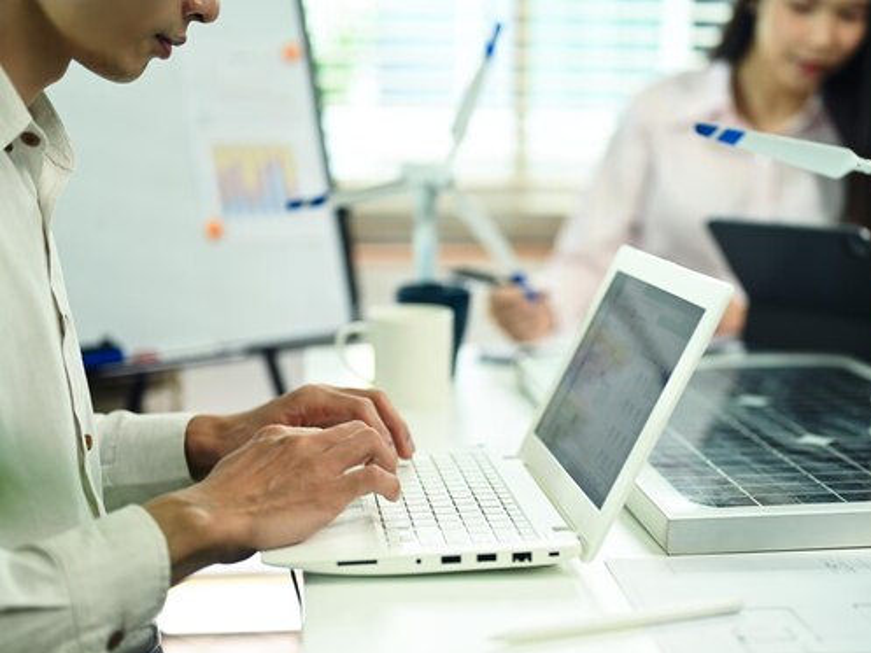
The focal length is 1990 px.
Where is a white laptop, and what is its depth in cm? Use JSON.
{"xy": [551, 452], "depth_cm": 150.3}
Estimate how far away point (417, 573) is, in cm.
133.1
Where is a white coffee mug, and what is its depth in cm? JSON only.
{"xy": [405, 352], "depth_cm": 181.4}
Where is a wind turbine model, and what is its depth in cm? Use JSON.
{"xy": [435, 188], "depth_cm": 204.6}
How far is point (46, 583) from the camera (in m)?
1.221
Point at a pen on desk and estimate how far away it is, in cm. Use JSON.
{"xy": [619, 622], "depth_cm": 125.4}
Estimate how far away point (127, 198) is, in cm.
229.5
